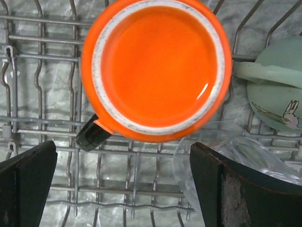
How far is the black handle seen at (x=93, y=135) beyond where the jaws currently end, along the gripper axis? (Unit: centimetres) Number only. 1.3
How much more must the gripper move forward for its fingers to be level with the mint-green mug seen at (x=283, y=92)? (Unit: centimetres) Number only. 4.6
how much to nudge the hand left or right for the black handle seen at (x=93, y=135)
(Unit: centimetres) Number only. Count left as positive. +2.4
